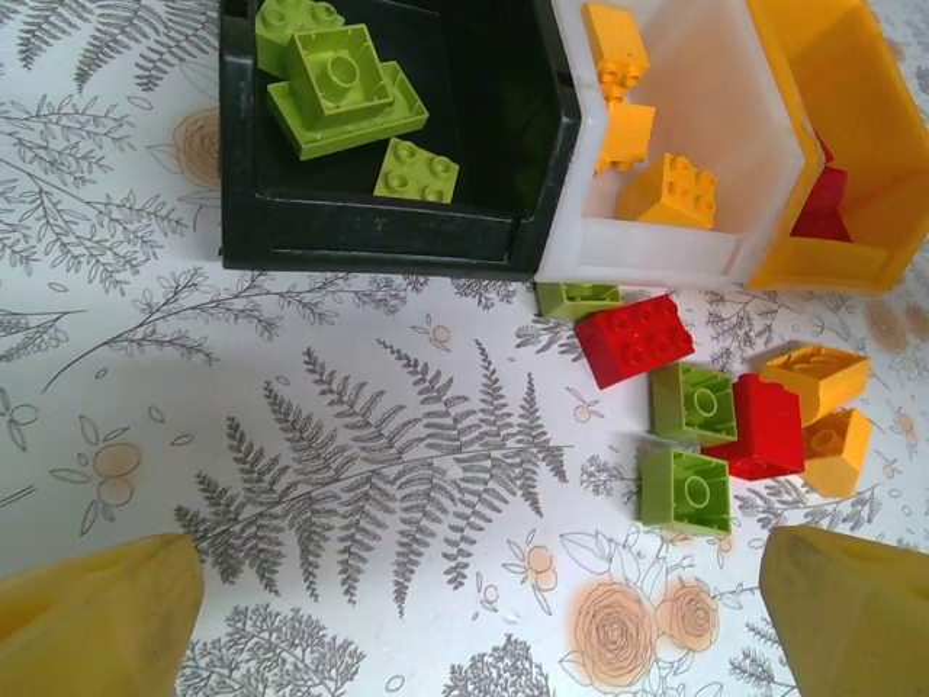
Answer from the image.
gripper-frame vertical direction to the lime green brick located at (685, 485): Down.
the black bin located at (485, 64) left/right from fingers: Right 0.5 centimeters.
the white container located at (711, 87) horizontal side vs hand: Right.
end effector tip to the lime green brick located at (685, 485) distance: 16.9 centimeters.
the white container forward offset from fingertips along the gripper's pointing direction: 24.9 centimeters.
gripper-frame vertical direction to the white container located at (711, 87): Up.
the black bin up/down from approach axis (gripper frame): Up 7.7 centimeters.
